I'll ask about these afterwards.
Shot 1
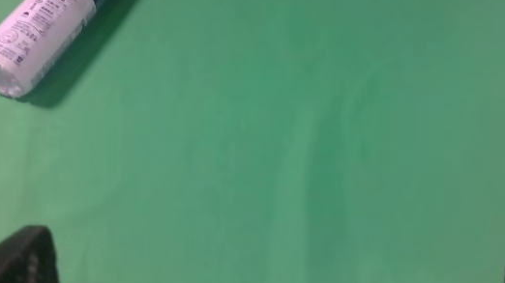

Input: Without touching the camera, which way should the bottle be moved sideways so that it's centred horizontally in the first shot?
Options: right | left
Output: right
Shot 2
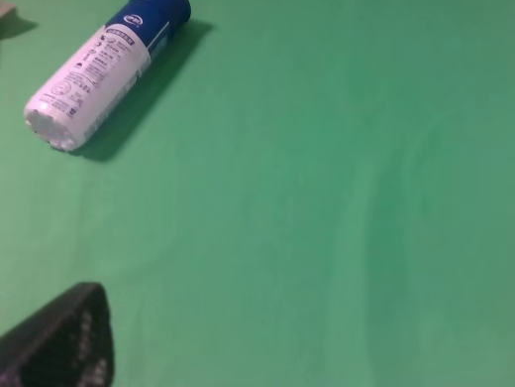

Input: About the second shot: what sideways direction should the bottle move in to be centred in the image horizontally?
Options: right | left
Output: right
